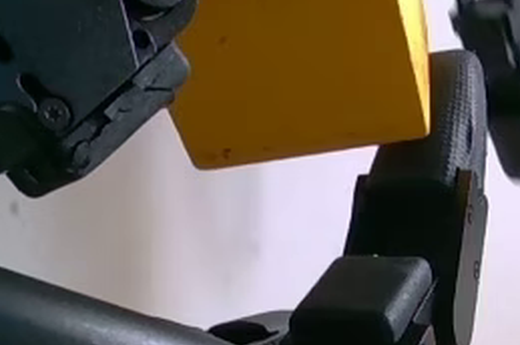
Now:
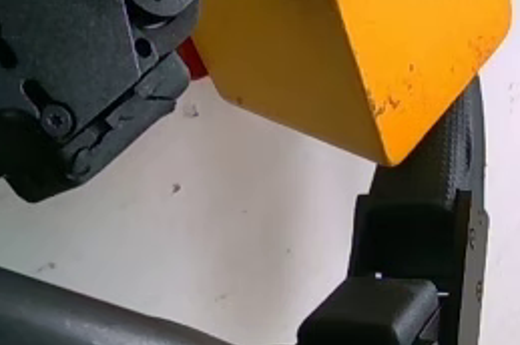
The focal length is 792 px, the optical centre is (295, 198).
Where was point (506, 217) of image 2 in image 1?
hidden
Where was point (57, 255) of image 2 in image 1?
out of view
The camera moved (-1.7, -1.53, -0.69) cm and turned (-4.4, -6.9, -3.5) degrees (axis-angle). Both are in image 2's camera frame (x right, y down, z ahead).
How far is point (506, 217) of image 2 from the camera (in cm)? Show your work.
Match in image 1: hidden, so can't triangulate
Estimated depth ≈ 44.9 cm
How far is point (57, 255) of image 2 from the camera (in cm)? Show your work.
Match in image 1: out of view, so can't triangulate
Estimated depth ≈ 23.5 cm
